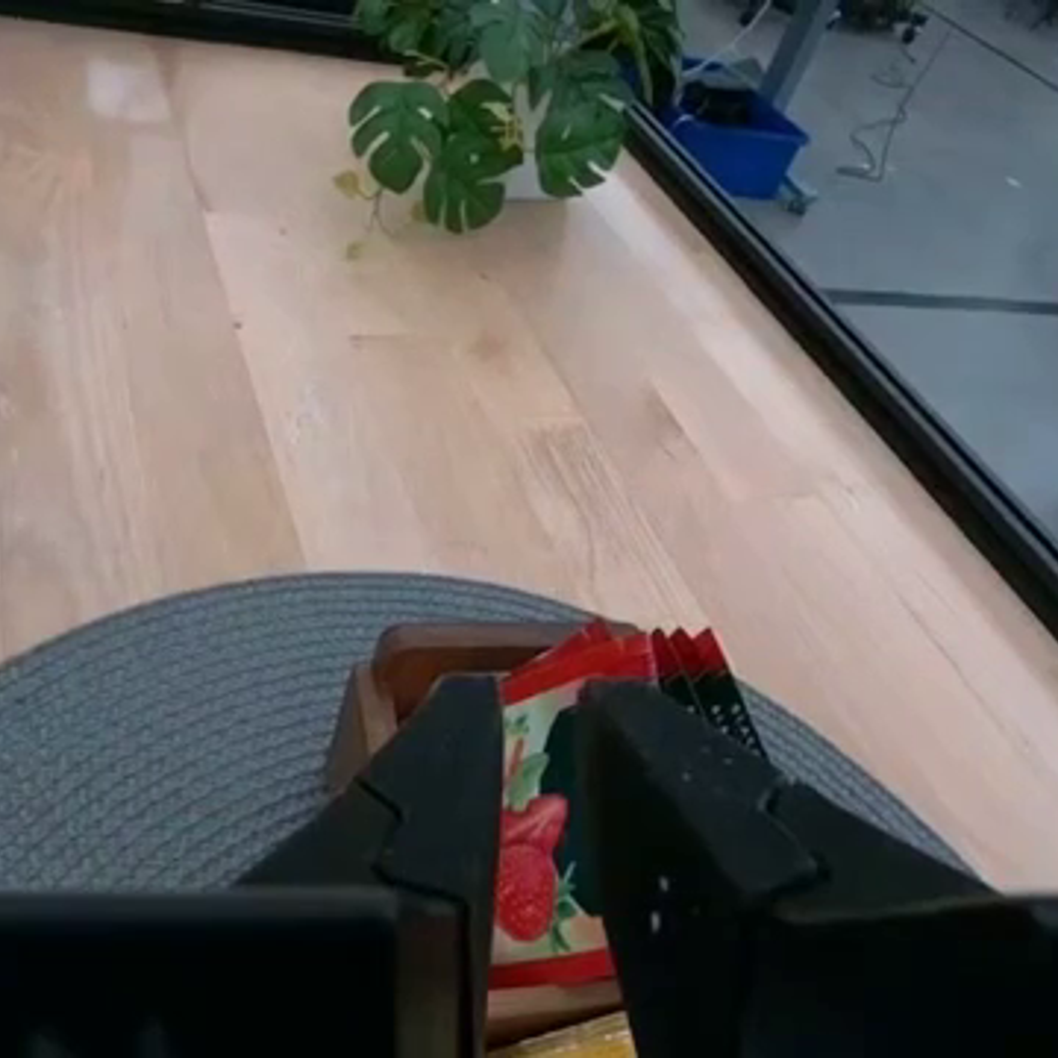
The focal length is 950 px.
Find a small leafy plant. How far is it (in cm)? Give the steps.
Position in the image: (515, 89)
Edge pixels: (351, 116), (624, 116)
Size in the image = 624 − 351 = 273 px
Real size ≈ 13.5 cm
Distance = focal length × real size ÷ size in the image = 950 × 13.5 ÷ 273 = 47.0 cm
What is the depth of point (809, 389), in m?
0.480
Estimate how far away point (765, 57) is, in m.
3.384
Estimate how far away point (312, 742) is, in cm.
27.1
